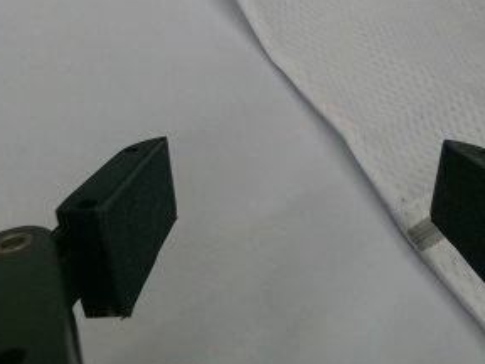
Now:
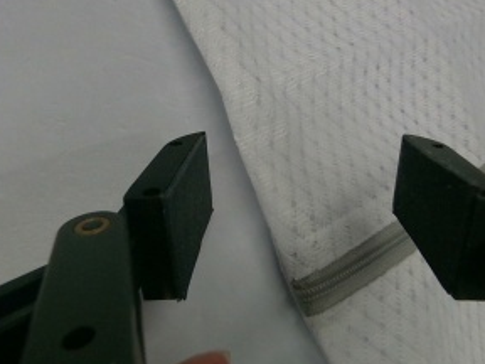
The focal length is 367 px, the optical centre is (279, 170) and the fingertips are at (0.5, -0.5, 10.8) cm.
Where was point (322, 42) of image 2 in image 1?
[391, 105]
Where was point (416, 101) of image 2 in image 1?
[461, 129]
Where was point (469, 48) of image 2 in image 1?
out of view
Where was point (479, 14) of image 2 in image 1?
out of view
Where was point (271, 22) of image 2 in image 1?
[359, 99]
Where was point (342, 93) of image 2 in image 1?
[411, 130]
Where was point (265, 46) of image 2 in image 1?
[359, 111]
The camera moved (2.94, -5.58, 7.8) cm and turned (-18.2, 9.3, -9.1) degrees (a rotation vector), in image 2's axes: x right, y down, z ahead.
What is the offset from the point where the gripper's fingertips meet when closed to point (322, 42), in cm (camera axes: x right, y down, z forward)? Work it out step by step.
In image 1: (391, 105)
Lens distortion: small
Corrected for the turn = (391, 105) rotated by (18.2, -9.3, 9.1) degrees = (355, -5)
Disparity in y = -5 - 42 = -47 px
Pixels from centre = -5 - 170 = -175 px
Depth = (focal length * move down - pixels from centre * move ahead) / disparity = (367 * (-5.58) - (-175) * 7.8) / (-47) = (-2047.86 - (-1365)) / (-47) = -682.86 / (-47) = 14.5 cm
Right of the camera = (x - centre x) * depth / focal length = (322 - 279) * 14.5 / 367 = 1.7 cm
Down from the camera = (y - centre y) * depth / focal length = (42 - 170) * 14.5 / 367 = -5.1 cm
Offset = (right, down, depth) - fingertips = (1.7, -5.1, 14.5) - (0.5, -0.5, 10.8) = (1.2, -4.6, 3.7) cm
Between the fingers? no
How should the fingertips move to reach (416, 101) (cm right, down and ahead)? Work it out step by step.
In image 1: (461, 129)
Lens distortion: small
Corrected for the turn = (461, 129) rotated by (18.2, -9.3, 9.1) degrees = (416, 36)
Disparity in y = 36 - 101 = -65 px
Pixels from centre = 36 - 170 = -134 px
Depth = (focal length * move down - pixels from centre * move ahead) / disparity = (367 * (-5.58) - (-134) * 7.8) / (-65) = (-2047.86 - (-1045.2)) / (-65) = -1002.66 / (-65) = 15.4 cm
Right of the camera = (x - centre x) * depth / focal length = (416 - 279) * 15.4 / 367 = 5.7 cm
Down from the camera = (y - centre y) * depth / focal length = (101 - 170) * 15.4 / 367 = -2.9 cm
Offset = (right, down, depth) - fingertips = (5.7, -2.9, 15.4) - (0.5, -0.5, 10.8) = (5.2, -2.4, 4.6) cm
Between the fingers? no
